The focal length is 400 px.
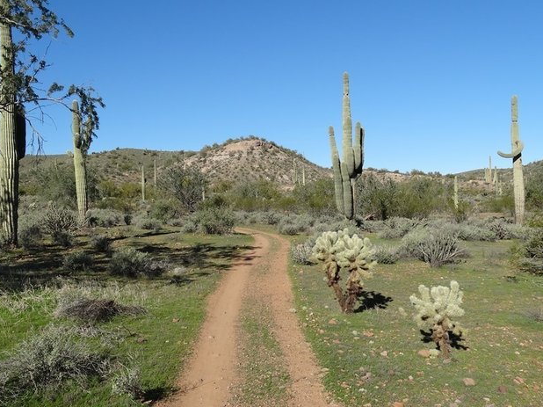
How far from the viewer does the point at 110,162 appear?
2857 inches

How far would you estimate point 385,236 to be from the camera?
19166mm

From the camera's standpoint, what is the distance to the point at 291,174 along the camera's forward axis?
236ft

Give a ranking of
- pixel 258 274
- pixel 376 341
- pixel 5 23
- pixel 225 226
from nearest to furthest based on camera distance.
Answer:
pixel 376 341, pixel 5 23, pixel 258 274, pixel 225 226

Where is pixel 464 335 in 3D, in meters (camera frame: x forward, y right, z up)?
(6.14, 2.94, -2.02)

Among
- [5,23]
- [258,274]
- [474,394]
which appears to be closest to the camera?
[474,394]

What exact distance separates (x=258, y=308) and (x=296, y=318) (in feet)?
3.54

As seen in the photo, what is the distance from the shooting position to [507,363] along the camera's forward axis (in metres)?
5.63

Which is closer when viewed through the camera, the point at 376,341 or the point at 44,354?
the point at 44,354

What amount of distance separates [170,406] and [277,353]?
6.83ft

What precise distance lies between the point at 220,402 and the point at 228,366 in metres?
1.03

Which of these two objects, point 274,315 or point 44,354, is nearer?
point 44,354

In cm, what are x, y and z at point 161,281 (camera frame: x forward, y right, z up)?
(1093, -310, -220)

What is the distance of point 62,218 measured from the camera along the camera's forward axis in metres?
18.7

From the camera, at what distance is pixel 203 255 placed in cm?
1549

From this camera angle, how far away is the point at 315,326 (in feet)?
24.6

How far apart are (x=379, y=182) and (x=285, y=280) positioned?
2049cm

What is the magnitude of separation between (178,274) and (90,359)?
664cm

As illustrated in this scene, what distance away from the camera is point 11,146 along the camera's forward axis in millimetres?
14004

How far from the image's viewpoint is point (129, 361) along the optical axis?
18.5 ft

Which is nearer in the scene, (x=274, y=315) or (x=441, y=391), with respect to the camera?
(x=441, y=391)

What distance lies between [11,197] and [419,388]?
14439 millimetres

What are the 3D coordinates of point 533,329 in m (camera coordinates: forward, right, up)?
(6.94, 4.50, -2.17)
